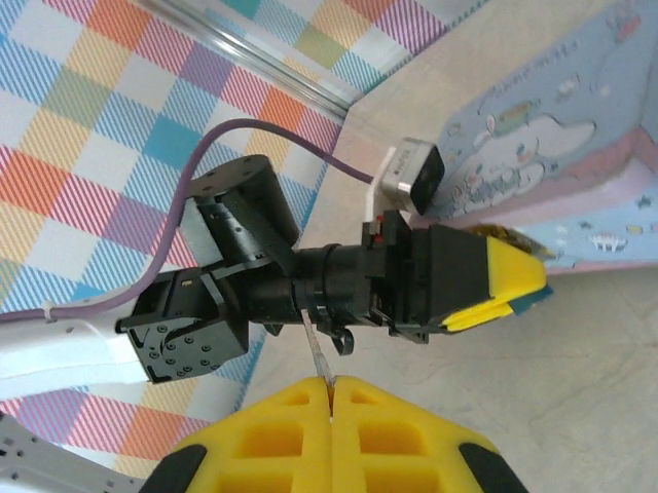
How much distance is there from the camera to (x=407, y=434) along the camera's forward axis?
7.1 cm

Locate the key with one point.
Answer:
(317, 349)

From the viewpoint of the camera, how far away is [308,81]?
2.901ft

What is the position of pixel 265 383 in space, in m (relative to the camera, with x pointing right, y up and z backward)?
(-0.098, -0.227, -0.675)

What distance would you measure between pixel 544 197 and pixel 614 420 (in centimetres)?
13.1

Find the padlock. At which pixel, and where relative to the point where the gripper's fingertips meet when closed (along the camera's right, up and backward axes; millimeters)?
(537, 299), offset (121, 5, -139)

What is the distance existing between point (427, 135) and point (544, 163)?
33.5 centimetres

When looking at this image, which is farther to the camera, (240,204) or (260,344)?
(260,344)

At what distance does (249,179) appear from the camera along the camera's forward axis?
0.805 feet

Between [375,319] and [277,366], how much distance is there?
0.466 metres

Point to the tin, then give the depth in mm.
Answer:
(555, 154), 206 mm

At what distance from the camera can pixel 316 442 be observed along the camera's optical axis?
0.064 meters

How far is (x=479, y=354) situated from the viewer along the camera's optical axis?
31.7 cm

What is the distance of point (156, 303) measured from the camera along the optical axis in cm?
28.6

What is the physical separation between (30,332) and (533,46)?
509 millimetres

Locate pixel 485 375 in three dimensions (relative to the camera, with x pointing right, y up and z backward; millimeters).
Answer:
(122, -97, -304)

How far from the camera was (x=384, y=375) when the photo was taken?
1.346ft

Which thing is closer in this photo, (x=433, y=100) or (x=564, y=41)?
(x=564, y=41)

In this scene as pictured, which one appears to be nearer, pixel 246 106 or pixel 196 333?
pixel 196 333

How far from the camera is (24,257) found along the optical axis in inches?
26.42
